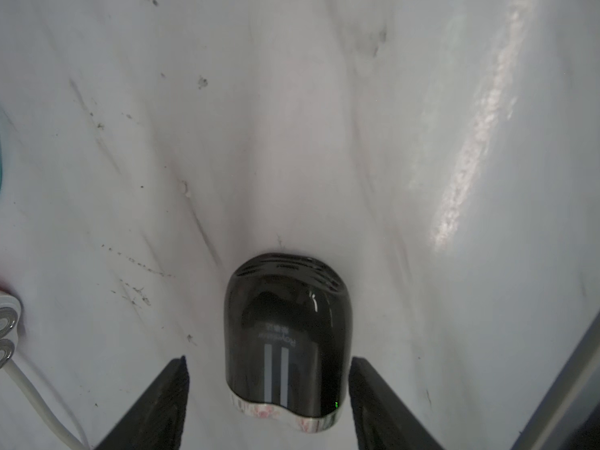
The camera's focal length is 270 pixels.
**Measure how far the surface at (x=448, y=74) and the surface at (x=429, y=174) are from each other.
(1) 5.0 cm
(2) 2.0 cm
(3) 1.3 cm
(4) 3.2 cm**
4

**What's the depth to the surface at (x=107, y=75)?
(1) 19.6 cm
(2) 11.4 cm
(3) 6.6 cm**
2

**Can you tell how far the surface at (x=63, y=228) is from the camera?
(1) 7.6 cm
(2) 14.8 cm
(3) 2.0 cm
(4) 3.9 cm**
2

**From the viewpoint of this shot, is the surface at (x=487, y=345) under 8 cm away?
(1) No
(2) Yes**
1

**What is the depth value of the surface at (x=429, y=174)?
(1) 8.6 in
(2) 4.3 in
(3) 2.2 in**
2

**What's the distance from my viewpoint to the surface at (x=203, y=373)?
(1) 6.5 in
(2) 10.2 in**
1

